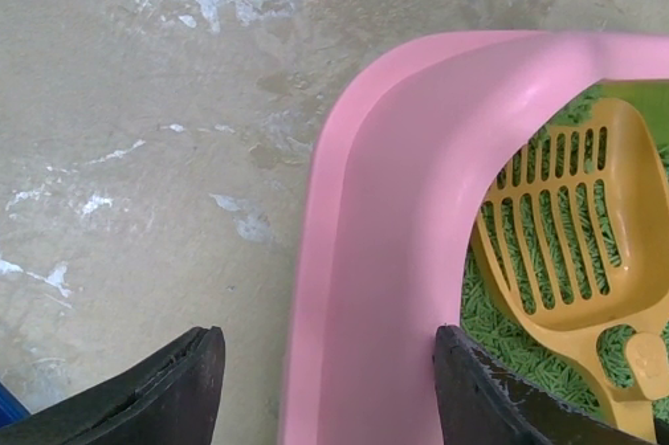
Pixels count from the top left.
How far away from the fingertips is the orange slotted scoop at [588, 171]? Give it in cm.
17.9 centimeters
